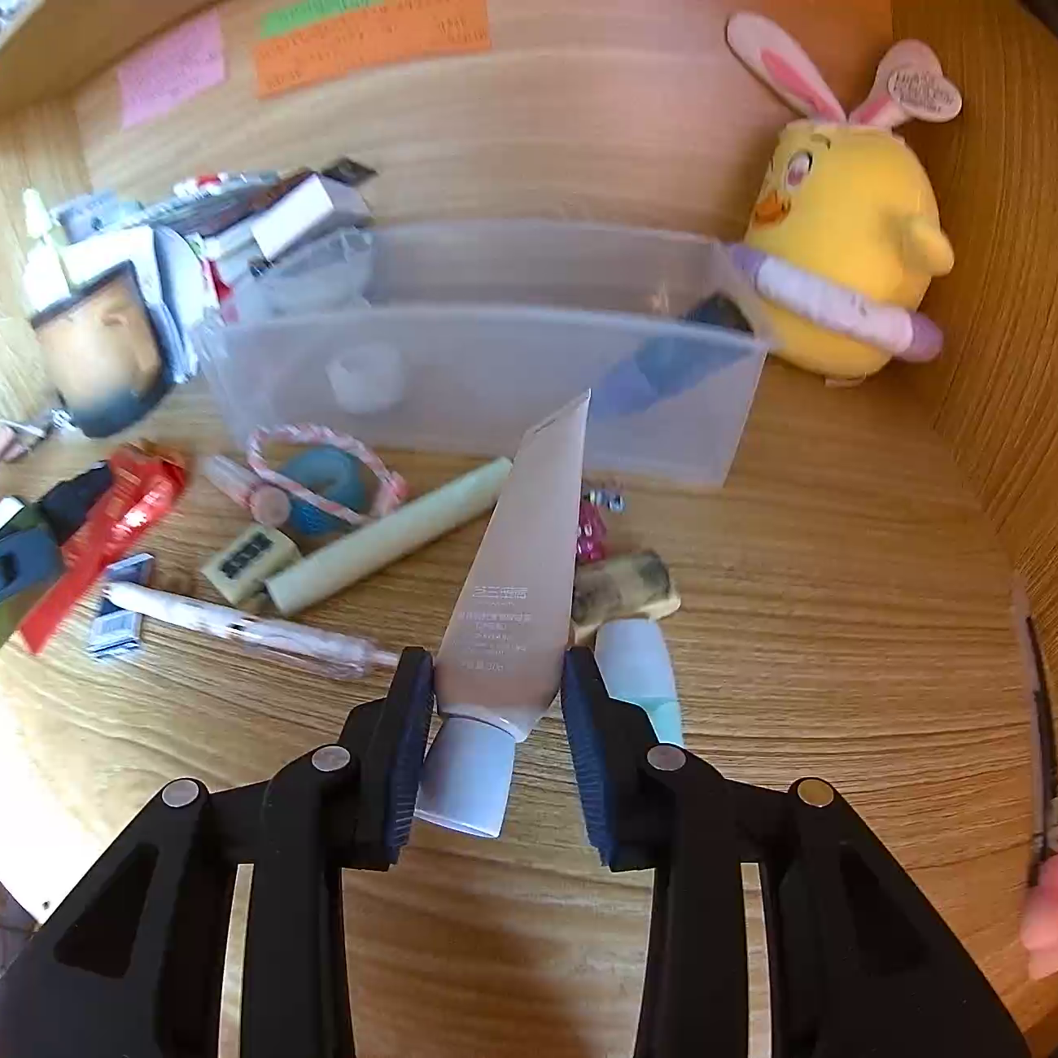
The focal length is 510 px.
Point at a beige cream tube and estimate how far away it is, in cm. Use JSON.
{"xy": [508, 633], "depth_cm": 12.3}
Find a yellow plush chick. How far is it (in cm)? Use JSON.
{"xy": [847, 200], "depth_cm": 16.8}
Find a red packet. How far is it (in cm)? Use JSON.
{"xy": [146, 479], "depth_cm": 20.7}
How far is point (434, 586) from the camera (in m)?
0.18
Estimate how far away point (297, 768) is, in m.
0.07
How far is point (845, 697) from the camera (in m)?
0.13
